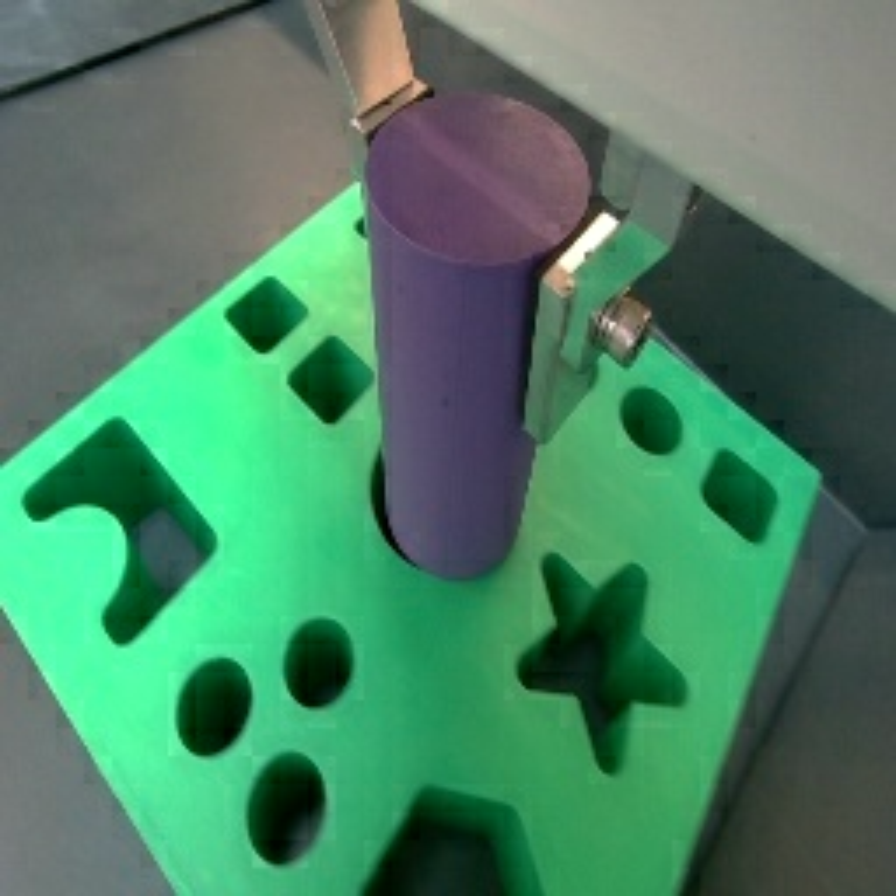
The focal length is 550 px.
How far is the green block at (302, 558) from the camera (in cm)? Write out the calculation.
Actual span ≈ 23.9 cm
Endpoints: (53, 431), (720, 772)
Span in the image = √((720 - 53)² + (772 - 431)²) = 749 px
Depth = focal length × actual span / span in the image = 550 × 23.9 / 749 = 17.6 cm
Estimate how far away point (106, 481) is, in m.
0.210
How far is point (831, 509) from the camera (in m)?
0.269
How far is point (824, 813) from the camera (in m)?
0.183
